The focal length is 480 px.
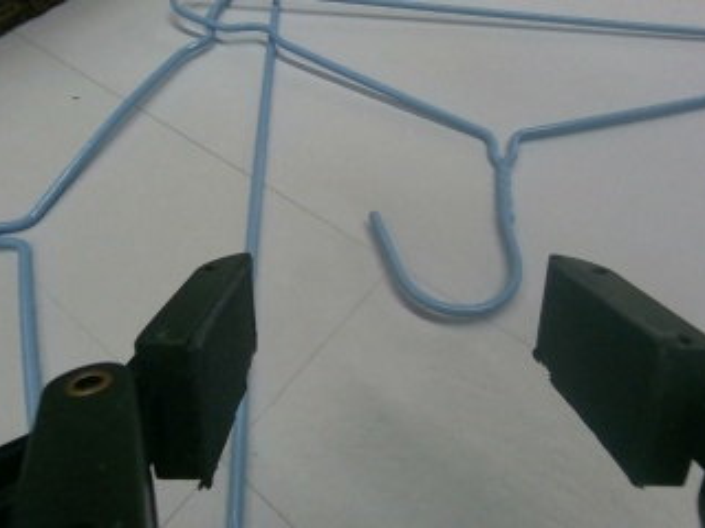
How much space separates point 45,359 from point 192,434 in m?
0.132

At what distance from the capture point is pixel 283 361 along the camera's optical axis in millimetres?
167

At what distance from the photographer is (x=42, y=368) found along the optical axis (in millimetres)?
168

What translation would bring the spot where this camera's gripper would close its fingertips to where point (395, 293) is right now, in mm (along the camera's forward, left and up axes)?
(69, -7, -5)

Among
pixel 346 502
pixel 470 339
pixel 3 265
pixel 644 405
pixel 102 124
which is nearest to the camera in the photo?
pixel 644 405

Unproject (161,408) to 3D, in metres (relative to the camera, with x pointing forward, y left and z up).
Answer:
(0.069, 0.028, -0.021)

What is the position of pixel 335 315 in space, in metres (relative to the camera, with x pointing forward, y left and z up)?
(0.176, 0.006, -0.019)

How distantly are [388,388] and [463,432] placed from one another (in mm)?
27

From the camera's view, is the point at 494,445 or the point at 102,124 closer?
the point at 494,445

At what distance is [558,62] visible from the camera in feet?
0.844

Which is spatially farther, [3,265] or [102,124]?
[102,124]

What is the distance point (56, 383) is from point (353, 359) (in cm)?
11.0

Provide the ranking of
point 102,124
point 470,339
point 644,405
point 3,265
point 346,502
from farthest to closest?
point 102,124 > point 3,265 > point 470,339 > point 346,502 > point 644,405

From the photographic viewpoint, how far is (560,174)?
212mm

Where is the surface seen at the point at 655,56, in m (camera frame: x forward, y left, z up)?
(0.258, -0.165, 0.114)

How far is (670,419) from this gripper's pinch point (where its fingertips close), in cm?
6.0

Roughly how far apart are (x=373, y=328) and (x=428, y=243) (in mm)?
44

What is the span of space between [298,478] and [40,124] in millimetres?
218

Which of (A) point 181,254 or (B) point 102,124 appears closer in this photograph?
(A) point 181,254

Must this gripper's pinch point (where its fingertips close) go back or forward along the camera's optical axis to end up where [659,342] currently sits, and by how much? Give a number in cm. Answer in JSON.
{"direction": "back", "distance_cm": 4.5}

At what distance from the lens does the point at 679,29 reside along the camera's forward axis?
0.883ft

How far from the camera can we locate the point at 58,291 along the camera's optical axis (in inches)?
7.31

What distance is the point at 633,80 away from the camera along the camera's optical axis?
248 mm

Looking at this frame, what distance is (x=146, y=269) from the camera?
0.191 m

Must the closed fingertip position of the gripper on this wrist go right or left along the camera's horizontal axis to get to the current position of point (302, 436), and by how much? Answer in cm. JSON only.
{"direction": "left", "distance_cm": 2.5}

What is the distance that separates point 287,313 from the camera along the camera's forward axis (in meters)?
0.177

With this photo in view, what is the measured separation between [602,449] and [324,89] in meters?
0.204
